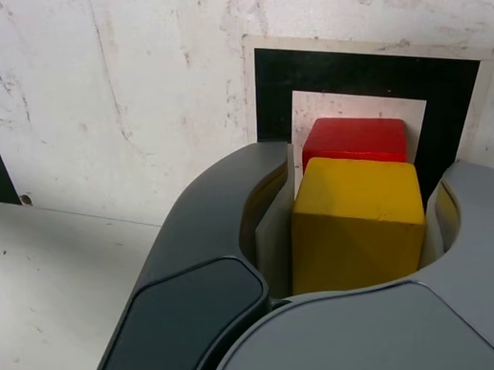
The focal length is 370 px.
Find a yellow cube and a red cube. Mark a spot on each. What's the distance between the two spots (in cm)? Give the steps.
Yellow cube: at (356, 223), depth ≈ 11.1 cm
Red cube: at (354, 141), depth ≈ 15.3 cm
Offset across the image ≈ 3.1 cm
Depth offset = 15.3 − 11.1 = 4.2 cm
Straight-line distance = √(offset across the image² + depth offset²) = √(3.1² + 4.2²) = 5.2 cm
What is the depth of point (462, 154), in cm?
17.4
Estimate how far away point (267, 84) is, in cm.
17.7
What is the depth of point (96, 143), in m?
0.216
